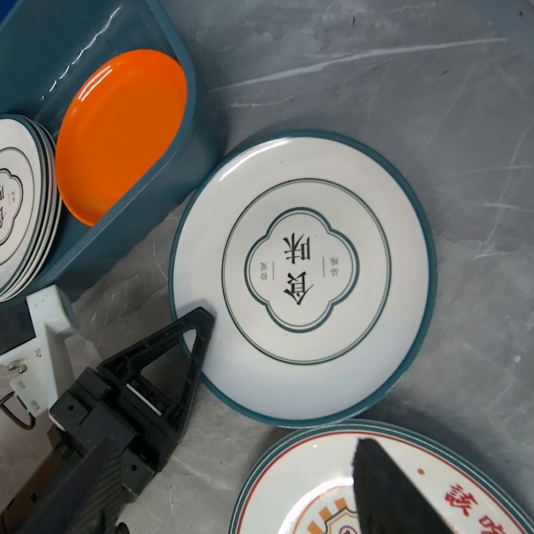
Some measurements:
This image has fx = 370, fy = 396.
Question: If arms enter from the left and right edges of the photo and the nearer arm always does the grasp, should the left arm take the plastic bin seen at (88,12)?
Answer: Yes.

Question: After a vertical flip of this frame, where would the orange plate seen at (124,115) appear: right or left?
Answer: Left.

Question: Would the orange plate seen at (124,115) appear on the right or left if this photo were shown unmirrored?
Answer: Left.

